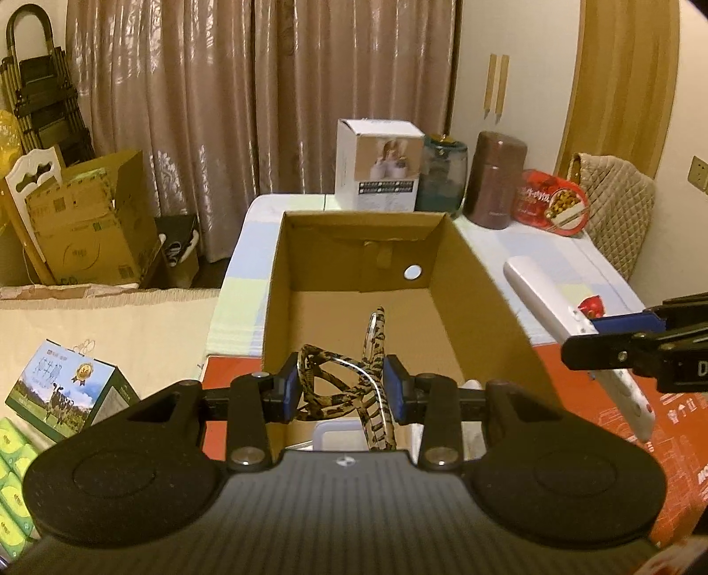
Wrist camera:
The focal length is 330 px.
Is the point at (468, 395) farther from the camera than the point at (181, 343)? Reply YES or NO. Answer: NO.
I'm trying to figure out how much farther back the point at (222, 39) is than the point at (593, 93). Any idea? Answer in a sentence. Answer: The point at (222, 39) is 51.0 cm farther back.
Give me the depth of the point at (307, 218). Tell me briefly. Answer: Looks like 40.0 cm.
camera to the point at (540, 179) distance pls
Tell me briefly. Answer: About 63.4 cm.
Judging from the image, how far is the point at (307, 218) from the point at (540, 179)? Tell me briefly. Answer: Around 56.6 cm, point to point.
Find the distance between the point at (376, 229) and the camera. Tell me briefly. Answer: 41.6 cm, roughly.
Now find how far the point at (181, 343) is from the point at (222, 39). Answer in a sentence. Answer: They're about 126.0 cm apart.
